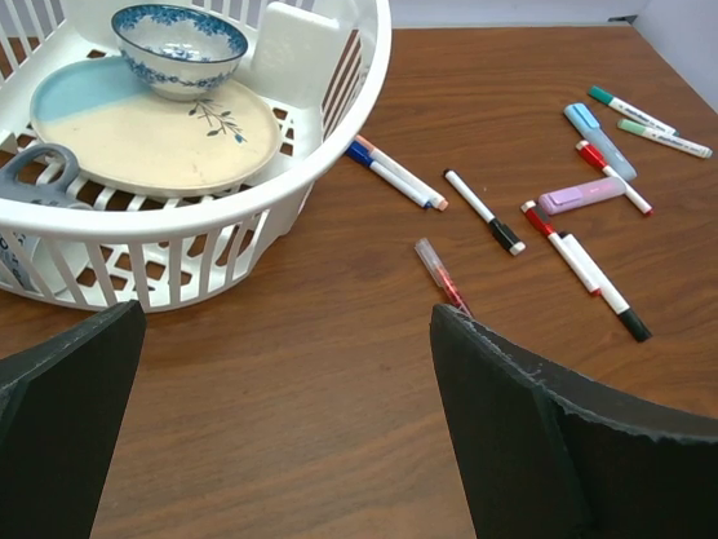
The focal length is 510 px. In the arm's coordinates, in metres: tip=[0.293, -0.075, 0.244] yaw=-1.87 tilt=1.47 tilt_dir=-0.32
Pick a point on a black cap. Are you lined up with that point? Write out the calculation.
Black cap: at (635, 326)
Going straight down, the gripper lands at: (235, 470)
Gap right in the picture ≈ 0.356 m
Gap up in the picture ≈ 0.130 m
Picture right, in the arm's axes = (cos(yaw), sin(yaw)) = (cos(-1.87), sin(-1.87)) = (-0.295, -0.956)
Picture up, in the arm's axes = (-sin(yaw), cos(yaw)) = (0.956, -0.295)
Move = gap right × picture right + gap up × picture up = 0.356 × (-0.295, -0.956) + 0.130 × (0.956, -0.295) = (0.019, -0.379) m
New position = tip + move = (0.293, -0.075) + (0.019, -0.379) = (0.312, -0.454) m
Length of the move = √(0.019² + (-0.379)²) = 0.379 m
Lined up (within 0.02 m)? 0.379 ≥ 0.02, so no
